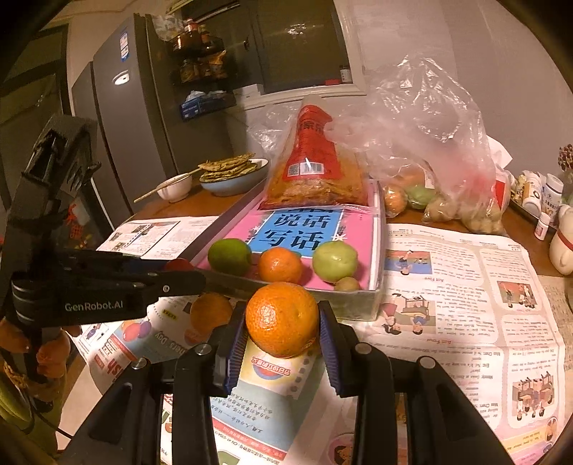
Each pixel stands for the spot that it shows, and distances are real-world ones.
The Euclidean distance from the spot at pixel 288,102 to the spot at pixel 140,362 measures 1432mm.
distance from the spot at pixel 299,415 to the spot at pixel 265,63 is roughly 1636mm
The distance between the lens and the spot at pixel 299,415 is 125mm.
